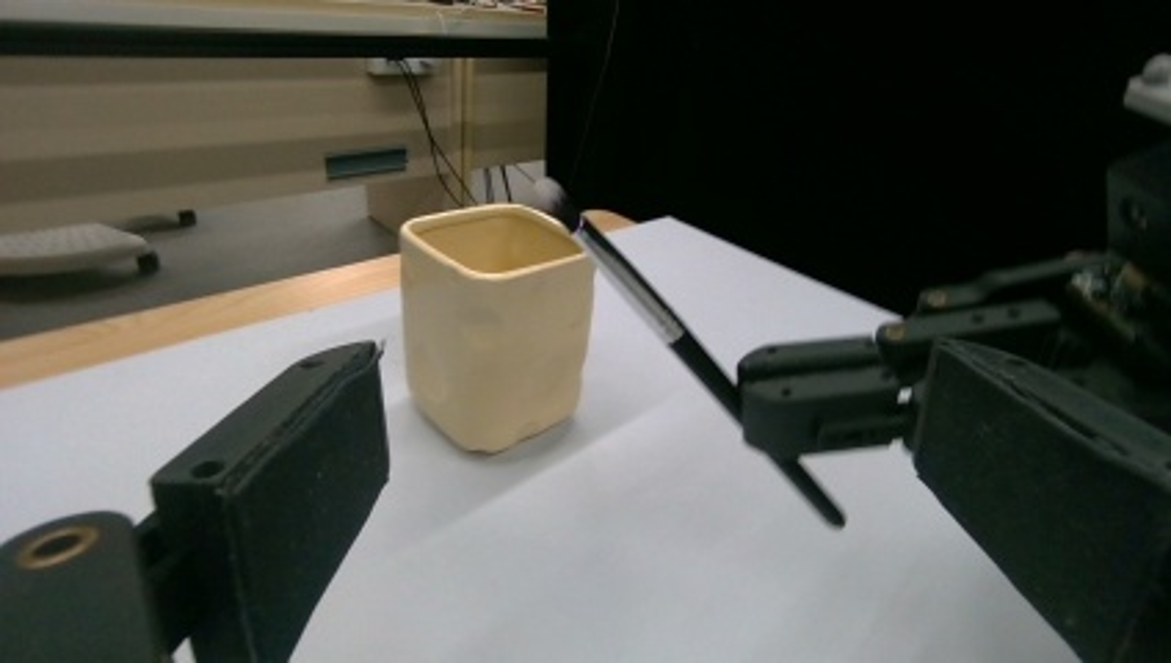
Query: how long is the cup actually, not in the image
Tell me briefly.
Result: 136 mm or so.
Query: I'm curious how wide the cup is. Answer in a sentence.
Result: It measures about 96 mm.
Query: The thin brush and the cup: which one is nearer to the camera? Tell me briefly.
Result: The thin brush, it seems.
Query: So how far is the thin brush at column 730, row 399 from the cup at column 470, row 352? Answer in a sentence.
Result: The distance is about 143 mm.
